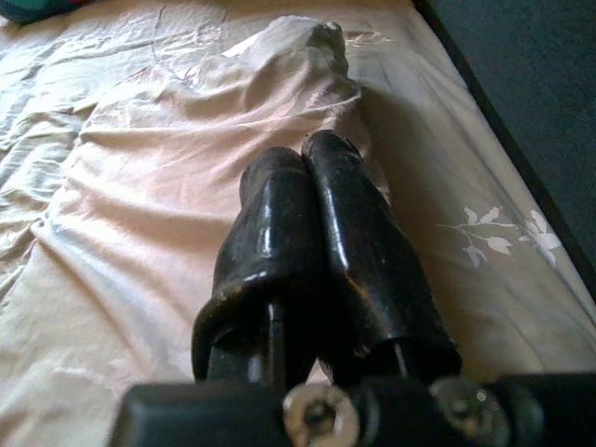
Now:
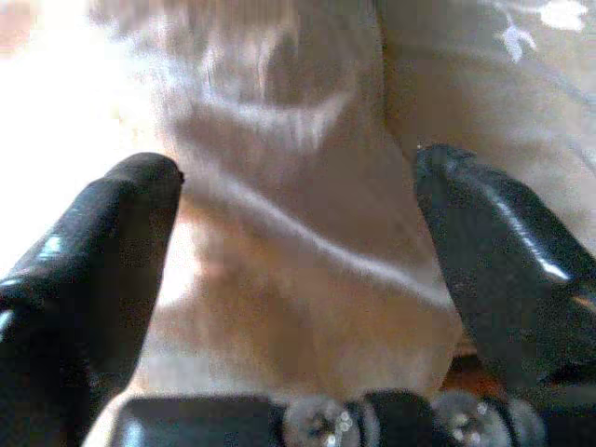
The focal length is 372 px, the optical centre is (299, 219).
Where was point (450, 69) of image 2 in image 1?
[438, 265]
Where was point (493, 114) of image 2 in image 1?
[465, 297]
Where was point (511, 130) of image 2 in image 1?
[477, 308]
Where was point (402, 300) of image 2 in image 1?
hidden
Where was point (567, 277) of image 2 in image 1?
on the gripper
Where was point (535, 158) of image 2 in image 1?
[492, 328]
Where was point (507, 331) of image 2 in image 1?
on the gripper
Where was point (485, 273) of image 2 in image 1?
on the gripper
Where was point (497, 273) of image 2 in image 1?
on the gripper
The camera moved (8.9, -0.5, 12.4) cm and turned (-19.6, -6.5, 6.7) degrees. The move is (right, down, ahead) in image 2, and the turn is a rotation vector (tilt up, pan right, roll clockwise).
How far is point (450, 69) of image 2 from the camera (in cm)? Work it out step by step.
Same point in image 1: (438, 265)
Lens distortion: small
Without the rotation = (438, 265) rotated by (19.6, 6.5, -6.7) degrees = (490, 115)
Parallax in y = 115 - 69 = 46 px
Pixels from centre = 115 - 219 = -104 px
Depth = (focal length · move down - pixels from centre · move ahead) / parallax = (372 · (-0.5) - (-104) · 12.4) / 46 = (-186 - (-1289.6)) / 46 = 1103.6 / 46 = 24.0 cm
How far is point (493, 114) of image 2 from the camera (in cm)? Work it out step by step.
Same point in image 1: (465, 297)
Lens distortion: small
Without the rotation = (465, 297) rotated by (19.6, 6.5, -6.7) degrees = (519, 146)
Parallax in y = 146 - 114 = 32 px
Pixels from centre = 146 - 219 = -73 px
Depth = (focal length · move down - pixels from centre · move ahead) / parallax = (372 · (-0.5) - (-73) · 12.4) / 32 = (-186 - (-905.2)) / 32 = 719.2 / 32 = 22.5 cm
